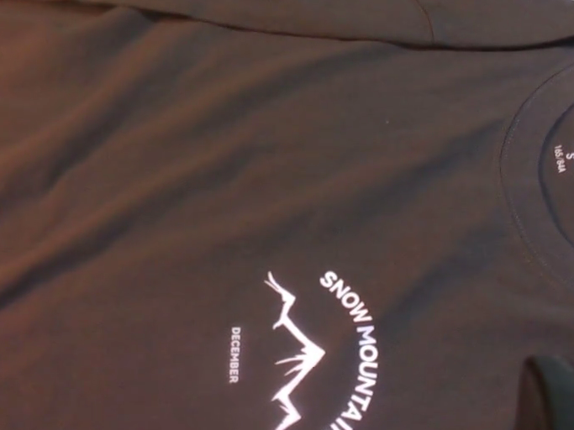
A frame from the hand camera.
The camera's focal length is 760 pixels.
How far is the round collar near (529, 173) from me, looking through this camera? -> Looks like 43.4 cm.
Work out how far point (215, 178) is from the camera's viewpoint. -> It's about 43.6 cm away.
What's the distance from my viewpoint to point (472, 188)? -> The camera is 43.0 cm from point (472, 188).
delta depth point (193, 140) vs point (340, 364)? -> Something like 6.2 cm.
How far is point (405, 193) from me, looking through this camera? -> Close to 42.9 cm.
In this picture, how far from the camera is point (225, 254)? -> That's 41.4 cm.
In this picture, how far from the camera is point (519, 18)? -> Approximately 48.5 cm.
